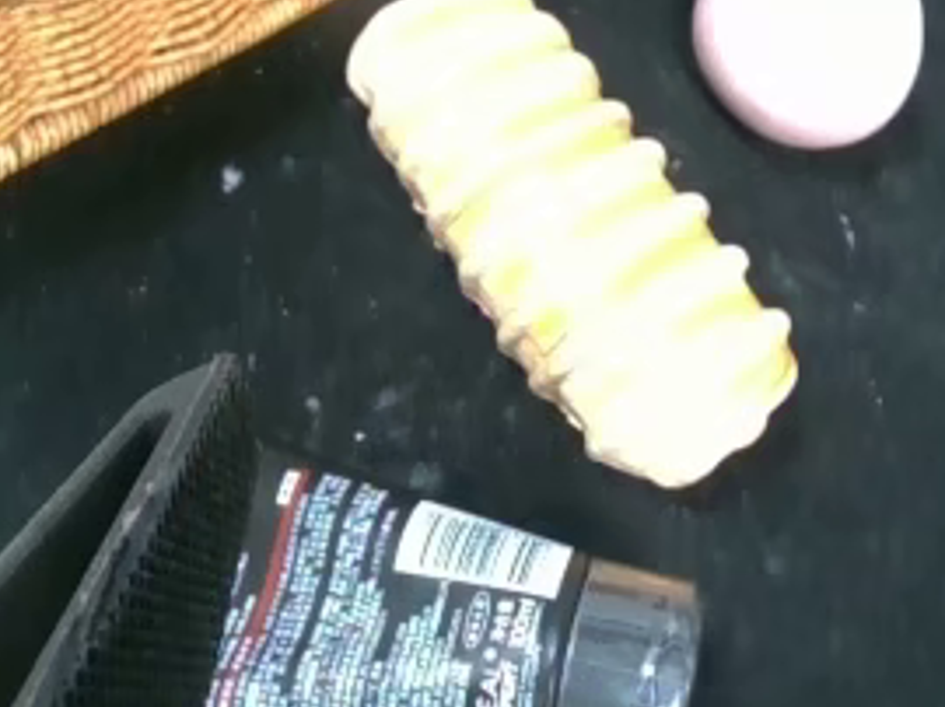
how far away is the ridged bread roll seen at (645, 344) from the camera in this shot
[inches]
approx. 10.6 inches

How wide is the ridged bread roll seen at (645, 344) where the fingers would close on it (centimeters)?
approx. 6.1 centimeters

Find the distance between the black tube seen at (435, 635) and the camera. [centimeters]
approx. 23.4 centimeters

